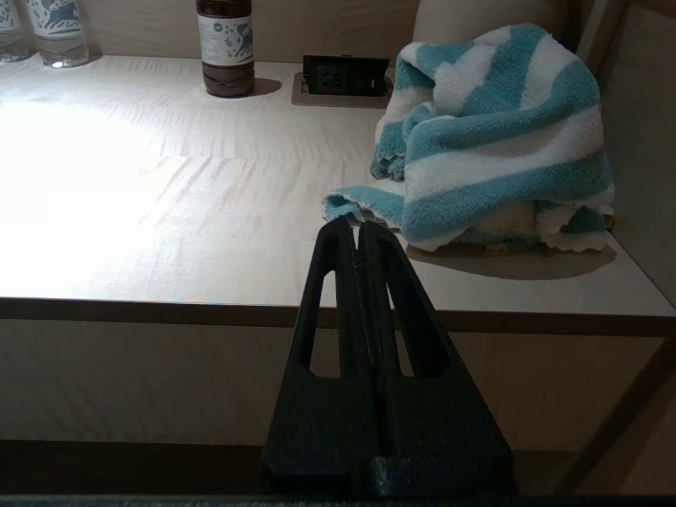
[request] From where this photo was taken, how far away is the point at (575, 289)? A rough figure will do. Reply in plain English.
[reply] The point at (575, 289) appears at a camera distance of 330 mm.
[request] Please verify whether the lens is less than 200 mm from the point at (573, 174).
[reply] No.
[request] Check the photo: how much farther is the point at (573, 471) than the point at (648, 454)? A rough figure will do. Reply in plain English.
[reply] Compared with the point at (648, 454), the point at (573, 471) is farther from the lens by 63 mm.
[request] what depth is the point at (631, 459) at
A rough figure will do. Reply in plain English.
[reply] The camera's distance to the point at (631, 459) comes out to 386 mm.
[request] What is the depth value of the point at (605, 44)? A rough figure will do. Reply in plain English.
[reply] The point at (605, 44) lies at roughly 379 mm from the camera.
